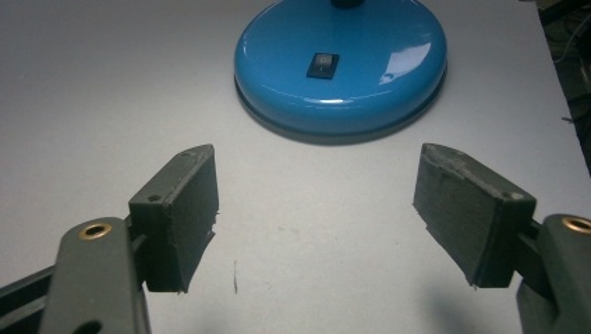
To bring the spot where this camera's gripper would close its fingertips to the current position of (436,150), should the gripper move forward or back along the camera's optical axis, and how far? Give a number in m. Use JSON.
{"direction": "back", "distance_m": 0.022}

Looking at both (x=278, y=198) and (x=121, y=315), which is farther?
(x=278, y=198)

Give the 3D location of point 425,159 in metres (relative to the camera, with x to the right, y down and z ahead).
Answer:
(0.040, -0.002, 0.093)

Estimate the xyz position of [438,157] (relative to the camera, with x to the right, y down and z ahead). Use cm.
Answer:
(4.2, -0.3, 8.8)

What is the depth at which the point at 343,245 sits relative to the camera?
143 millimetres

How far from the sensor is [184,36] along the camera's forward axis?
26.2 centimetres

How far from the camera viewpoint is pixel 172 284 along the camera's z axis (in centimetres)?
7.3

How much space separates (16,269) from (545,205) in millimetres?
265

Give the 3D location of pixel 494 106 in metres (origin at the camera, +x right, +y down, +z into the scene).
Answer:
(0.119, -0.036, 0.179)

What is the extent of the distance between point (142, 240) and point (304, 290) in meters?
0.085

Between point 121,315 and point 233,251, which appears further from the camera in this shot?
point 233,251

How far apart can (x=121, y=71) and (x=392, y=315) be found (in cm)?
25.7

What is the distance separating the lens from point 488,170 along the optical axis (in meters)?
0.079

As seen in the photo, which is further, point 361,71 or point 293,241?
point 361,71

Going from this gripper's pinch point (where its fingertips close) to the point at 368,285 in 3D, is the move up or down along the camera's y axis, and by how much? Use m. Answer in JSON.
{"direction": "down", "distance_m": 0.045}

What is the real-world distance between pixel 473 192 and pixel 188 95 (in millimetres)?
195

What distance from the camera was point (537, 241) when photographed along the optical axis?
0.065 m

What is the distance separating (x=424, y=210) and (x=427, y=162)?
1.6cm

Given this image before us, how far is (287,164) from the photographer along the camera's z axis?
0.173m

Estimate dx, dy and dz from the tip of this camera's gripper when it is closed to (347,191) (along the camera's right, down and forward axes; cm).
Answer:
(1.9, 0.6, 4.7)

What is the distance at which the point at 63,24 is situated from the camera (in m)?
0.304

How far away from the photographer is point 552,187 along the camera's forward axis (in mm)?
147

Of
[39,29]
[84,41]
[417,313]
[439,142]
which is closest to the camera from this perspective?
[417,313]

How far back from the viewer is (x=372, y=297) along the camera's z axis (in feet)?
0.423

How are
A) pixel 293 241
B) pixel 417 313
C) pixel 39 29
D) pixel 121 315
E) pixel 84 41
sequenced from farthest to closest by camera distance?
pixel 39 29 > pixel 84 41 > pixel 293 241 > pixel 417 313 > pixel 121 315

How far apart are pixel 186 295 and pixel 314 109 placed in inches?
4.47

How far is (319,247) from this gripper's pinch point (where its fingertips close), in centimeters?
4.5
